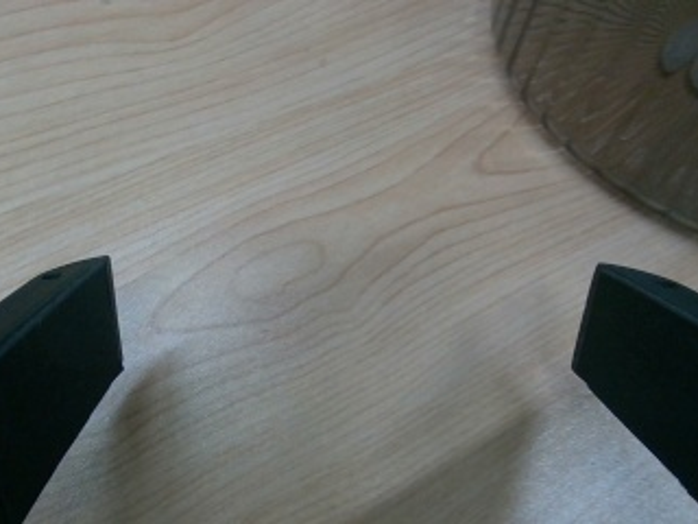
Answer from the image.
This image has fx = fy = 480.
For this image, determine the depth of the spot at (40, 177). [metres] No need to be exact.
about 0.12 metres

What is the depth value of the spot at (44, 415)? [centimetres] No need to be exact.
about 6 centimetres

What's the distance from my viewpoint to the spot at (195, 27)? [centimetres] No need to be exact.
about 16 centimetres

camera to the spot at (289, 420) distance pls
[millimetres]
about 98 millimetres

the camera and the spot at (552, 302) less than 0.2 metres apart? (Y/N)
Y

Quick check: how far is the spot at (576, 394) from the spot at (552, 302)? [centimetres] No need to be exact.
about 2 centimetres

